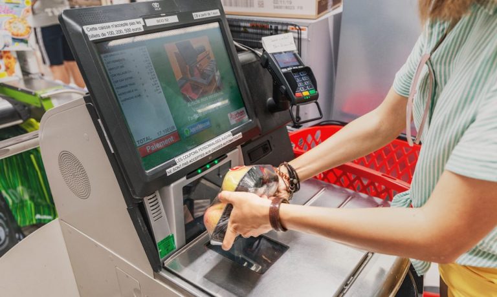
need distance the payment card terminal near (290, 83) to the brown leather bracelet near (276, 214)
Use a full sentence. Answer: The 3D distance between the payment card terminal near (290, 83) and the brown leather bracelet near (276, 214) comes to 42.0 cm.
What's the distance to the brown leather bracelet near (276, 214) from the camera position? Use a full sentence. Answer: The estimated depth of the brown leather bracelet near (276, 214) from the camera is 96.4 cm.
Is distance camera to the payment card terminal near (290, 83) smaller than 320 cm? Answer: Yes
Compare the depth of the surface at (470, 100) and the surface at (127, 88). Which is farther? Use a full sentence. Answer: From the camera's viewpoint, the farther of the surface at (470, 100) and the surface at (127, 88) is the surface at (127, 88).
What's the distance to the plastic shopping bag near (238, 184) from the camera position? Use a full sentence. Answer: The plastic shopping bag near (238, 184) sits 107.3 cm from the camera.
Camera distance of the surface at (131, 106)? Use a full sentence. Answer: The camera is separated from the surface at (131, 106) by 101.1 cm.
Quick one: depth of the surface at (99, 46)? Use a full sentence. Answer: The camera sees the surface at (99, 46) at a depth of 97.6 cm.
